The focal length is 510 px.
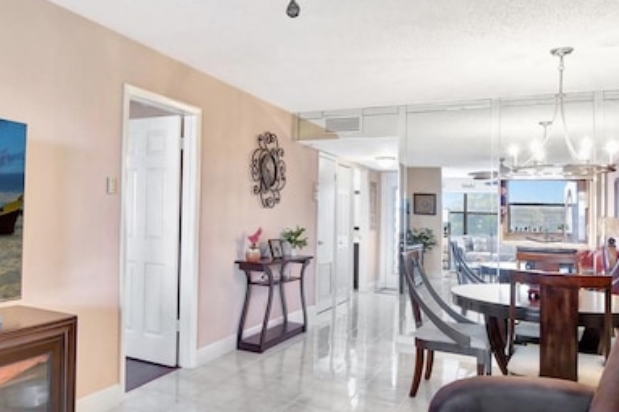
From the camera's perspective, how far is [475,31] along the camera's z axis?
3.46 meters

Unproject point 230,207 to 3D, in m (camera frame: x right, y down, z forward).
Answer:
(-0.74, 0.02, 4.64)

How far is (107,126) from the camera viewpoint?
3.20 metres

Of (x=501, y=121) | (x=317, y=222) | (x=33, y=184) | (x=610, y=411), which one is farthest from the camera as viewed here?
(x=317, y=222)

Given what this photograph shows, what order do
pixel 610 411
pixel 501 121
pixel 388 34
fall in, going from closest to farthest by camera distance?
pixel 610 411 < pixel 388 34 < pixel 501 121

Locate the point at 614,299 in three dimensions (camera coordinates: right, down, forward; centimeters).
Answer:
(197, 62, 353)

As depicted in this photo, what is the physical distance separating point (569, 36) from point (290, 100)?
2.59 meters

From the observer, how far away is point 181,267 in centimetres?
412

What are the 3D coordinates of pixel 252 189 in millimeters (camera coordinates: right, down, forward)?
(-570, -153, 5010)

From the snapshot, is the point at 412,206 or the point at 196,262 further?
the point at 412,206

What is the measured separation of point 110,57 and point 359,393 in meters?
2.88

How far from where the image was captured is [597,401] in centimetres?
187

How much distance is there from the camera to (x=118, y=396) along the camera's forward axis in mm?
3228

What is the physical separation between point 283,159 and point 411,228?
13.8 ft

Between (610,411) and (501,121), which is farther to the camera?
(501,121)

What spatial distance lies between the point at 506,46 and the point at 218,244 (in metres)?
2.68

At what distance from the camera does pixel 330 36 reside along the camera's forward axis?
137 inches

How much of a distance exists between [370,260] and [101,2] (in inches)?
288

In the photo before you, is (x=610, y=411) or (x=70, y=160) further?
(x=70, y=160)

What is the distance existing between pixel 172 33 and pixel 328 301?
180 inches

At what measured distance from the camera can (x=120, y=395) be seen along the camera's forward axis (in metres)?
3.25

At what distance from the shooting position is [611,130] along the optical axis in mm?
5855

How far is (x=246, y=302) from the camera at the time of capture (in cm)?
479
